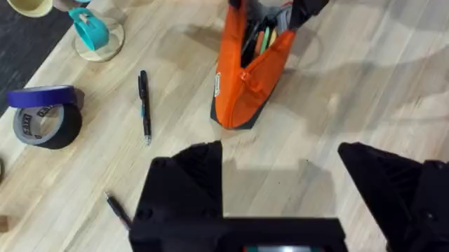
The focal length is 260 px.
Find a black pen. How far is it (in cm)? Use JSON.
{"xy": [144, 95], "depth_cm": 46.8}
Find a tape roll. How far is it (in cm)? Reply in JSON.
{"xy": [59, 123], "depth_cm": 42.8}
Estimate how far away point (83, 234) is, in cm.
42.6
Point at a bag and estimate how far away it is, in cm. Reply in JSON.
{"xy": [245, 84], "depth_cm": 37.5}
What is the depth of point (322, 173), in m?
0.410
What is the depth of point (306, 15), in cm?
34.1
